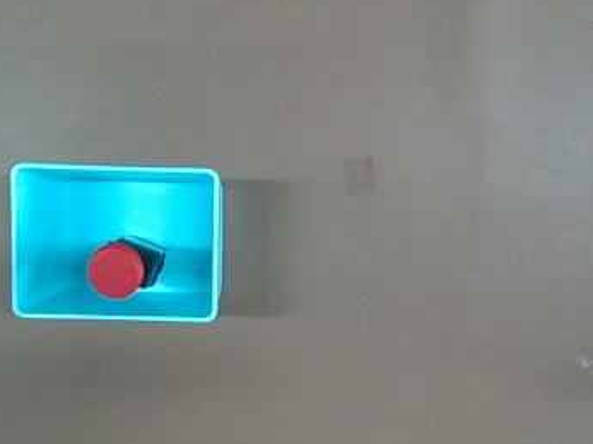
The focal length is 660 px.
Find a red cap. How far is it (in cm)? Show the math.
Position in the image: (115, 267)
Endpoints: (88, 270), (144, 270)
Apparent span = 144 − 88 = 56 px
Physical span ≈ 3.9 cm
Depth = focal length × physical span / apparent span = 660 × 3.9 / 56 = 46.0 cm
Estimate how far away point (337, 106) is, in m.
0.53
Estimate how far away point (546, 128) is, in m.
0.54
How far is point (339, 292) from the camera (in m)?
0.54
